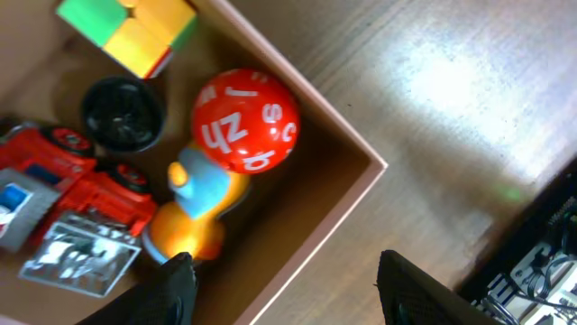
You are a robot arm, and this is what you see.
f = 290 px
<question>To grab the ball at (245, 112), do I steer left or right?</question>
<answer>For the ball at (245, 112), it's left.</answer>
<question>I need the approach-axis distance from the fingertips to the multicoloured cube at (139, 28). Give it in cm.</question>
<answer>The multicoloured cube at (139, 28): 10.3 centimeters.</answer>
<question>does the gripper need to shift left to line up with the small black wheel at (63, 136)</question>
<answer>yes</answer>
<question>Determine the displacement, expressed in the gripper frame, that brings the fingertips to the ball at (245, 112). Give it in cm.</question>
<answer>Shift 2.2 centimeters to the left, 2.9 centimeters up and 7.7 centimeters forward.</answer>
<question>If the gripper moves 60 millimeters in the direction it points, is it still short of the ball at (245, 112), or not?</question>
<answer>yes</answer>
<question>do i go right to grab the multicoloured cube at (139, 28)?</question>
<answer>no</answer>
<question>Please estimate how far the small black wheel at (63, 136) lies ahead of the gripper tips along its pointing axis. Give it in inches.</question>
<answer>Something like 4.2 inches.</answer>
